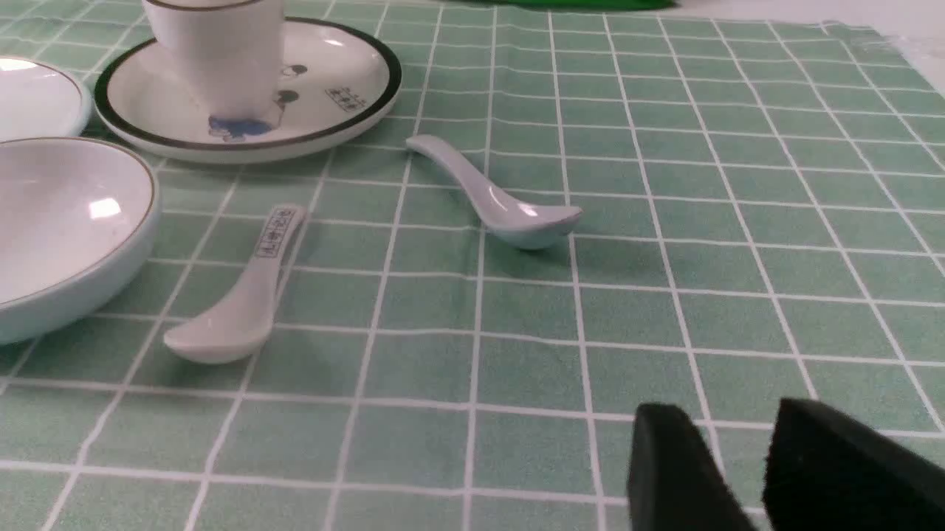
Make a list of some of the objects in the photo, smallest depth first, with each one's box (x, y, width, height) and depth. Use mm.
white ceramic spoon: [164, 204, 142, 160], 284 mm
white bowl: [0, 137, 160, 207], 341 mm
white ceramic spoon: [406, 135, 177, 115], 343 mm
white ceramic cup: [142, 0, 142, 120], 385 mm
white plate with black rim: [94, 17, 308, 147], 473 mm

